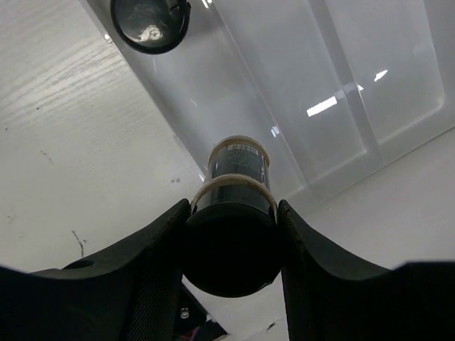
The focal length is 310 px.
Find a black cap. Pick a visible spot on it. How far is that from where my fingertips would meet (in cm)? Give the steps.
Where the fingertips would meet: pixel (232, 203), depth: about 14.9 cm
Black cap: pixel (151, 9), depth: about 16.1 cm
Forward = object depth - fingertip depth = 16.1 - 14.9 = 1.2 cm
Right of the fingertips: about -4.3 cm
Down from the fingertips: about -9.9 cm
Straight-line distance = sqrt(forward^2 + right^2 + down^2) = sqrt(1.2^2 + (-4.3)^2 + (-9.9)^2) = 10.9 cm
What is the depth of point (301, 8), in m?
0.275
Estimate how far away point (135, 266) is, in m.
0.076
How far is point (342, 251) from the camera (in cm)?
8.7
